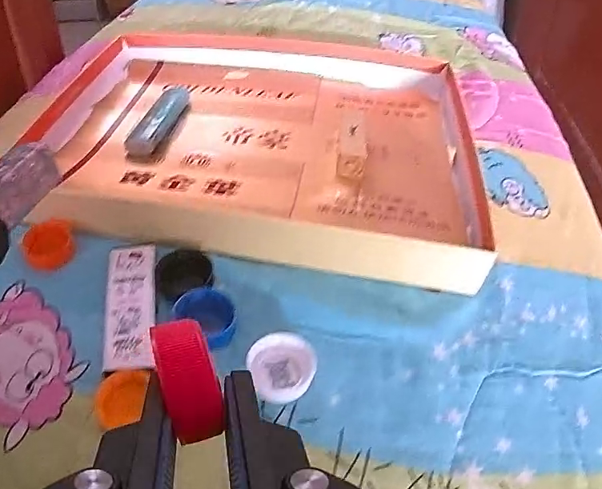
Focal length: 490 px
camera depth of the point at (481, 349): 23.8 cm.
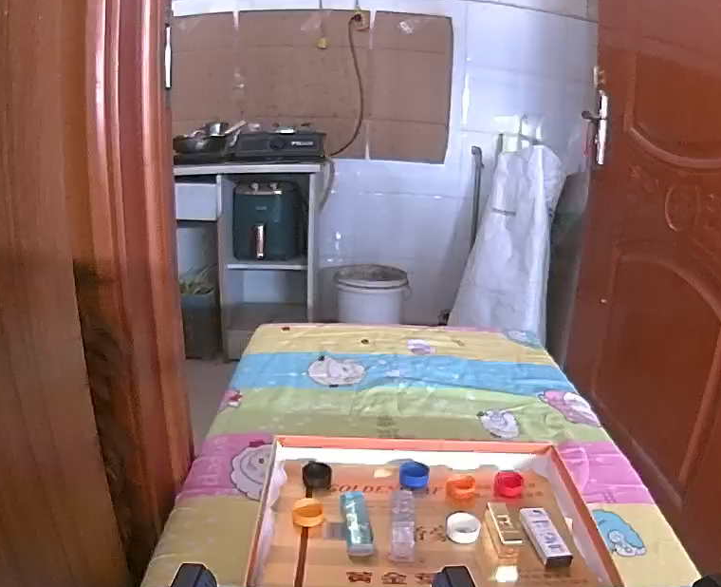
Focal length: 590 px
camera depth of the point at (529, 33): 231.8 cm.
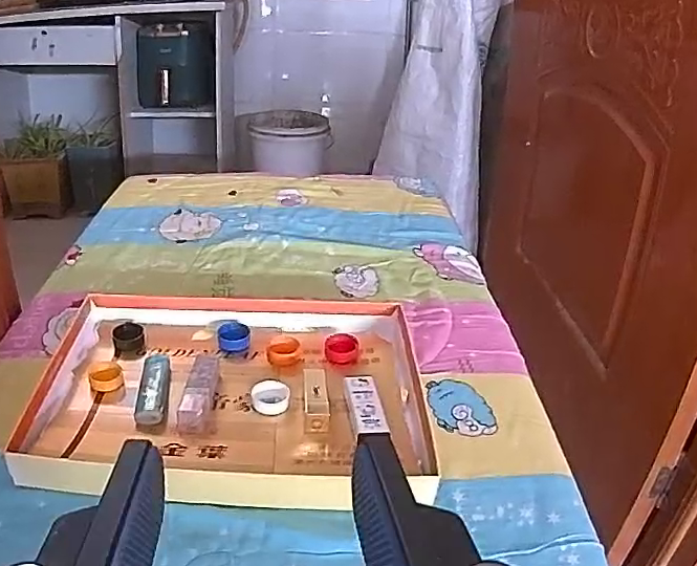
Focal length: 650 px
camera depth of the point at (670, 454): 80.2 cm.
